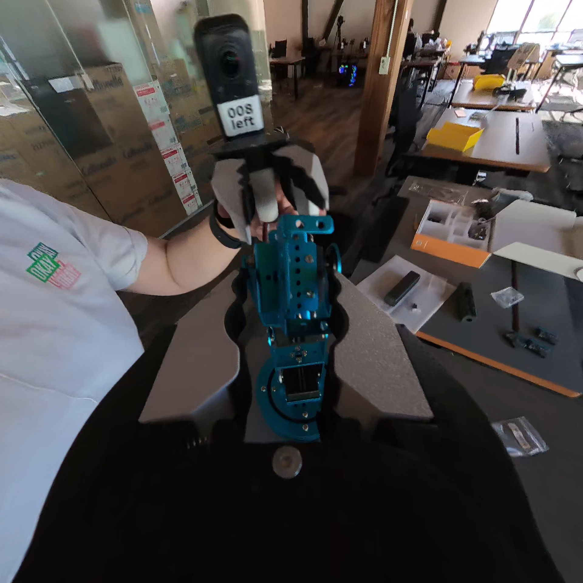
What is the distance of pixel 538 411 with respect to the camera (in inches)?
13.94

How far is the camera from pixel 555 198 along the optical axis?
2.635m

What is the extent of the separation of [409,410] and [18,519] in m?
0.324

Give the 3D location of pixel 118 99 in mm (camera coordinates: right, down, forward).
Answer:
(-1322, -1470, 1872)

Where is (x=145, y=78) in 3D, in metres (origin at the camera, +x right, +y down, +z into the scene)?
(-1.178, -1.726, 1.979)

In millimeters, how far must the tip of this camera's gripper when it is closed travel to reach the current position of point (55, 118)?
2410

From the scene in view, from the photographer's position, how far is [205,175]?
2.753 m

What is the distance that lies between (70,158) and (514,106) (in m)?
4.013

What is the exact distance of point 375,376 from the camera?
0.238 feet

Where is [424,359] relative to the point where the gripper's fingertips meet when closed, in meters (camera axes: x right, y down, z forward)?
(0.044, 0.035, -0.075)

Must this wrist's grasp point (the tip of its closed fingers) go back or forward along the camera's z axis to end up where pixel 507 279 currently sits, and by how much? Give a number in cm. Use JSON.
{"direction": "forward", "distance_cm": 84.1}

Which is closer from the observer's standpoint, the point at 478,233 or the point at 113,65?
the point at 478,233

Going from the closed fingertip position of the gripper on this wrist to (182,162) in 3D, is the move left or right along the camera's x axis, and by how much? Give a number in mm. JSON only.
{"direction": "left", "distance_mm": 1111}

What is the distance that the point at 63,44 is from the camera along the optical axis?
1.539 metres

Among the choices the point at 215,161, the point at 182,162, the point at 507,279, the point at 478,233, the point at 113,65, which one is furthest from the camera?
the point at 182,162

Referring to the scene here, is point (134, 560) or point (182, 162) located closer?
point (134, 560)

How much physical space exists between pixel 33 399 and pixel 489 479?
0.329m

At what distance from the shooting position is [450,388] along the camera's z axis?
6.9cm

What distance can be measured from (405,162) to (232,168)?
8.369 ft

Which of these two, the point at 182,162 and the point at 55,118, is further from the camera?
the point at 182,162

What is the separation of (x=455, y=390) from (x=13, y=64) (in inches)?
98.12

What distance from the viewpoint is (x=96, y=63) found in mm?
1697

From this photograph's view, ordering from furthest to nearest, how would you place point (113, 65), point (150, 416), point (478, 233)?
point (113, 65) → point (478, 233) → point (150, 416)

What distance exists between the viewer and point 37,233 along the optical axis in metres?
0.300

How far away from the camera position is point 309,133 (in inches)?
176.71

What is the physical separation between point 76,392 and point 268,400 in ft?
0.674

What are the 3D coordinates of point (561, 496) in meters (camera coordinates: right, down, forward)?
(0.324, 0.245, 0.293)
